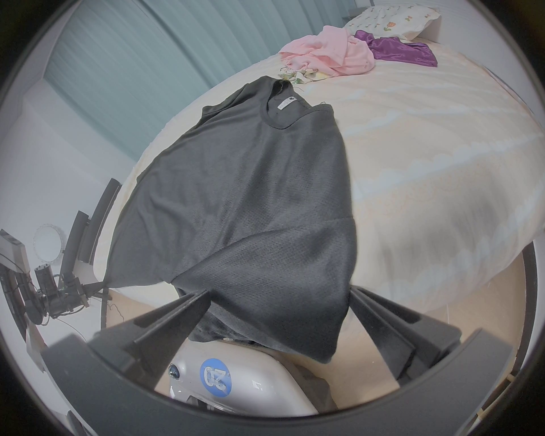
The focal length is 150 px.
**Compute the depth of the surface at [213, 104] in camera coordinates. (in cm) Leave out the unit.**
45.0

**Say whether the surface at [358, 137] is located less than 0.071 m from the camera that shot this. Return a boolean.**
False

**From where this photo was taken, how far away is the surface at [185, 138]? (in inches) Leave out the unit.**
12.1

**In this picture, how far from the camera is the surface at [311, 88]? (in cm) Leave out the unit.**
20.5

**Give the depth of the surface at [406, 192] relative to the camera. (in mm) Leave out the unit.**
83

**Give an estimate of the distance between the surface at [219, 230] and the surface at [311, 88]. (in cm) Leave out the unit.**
28.3

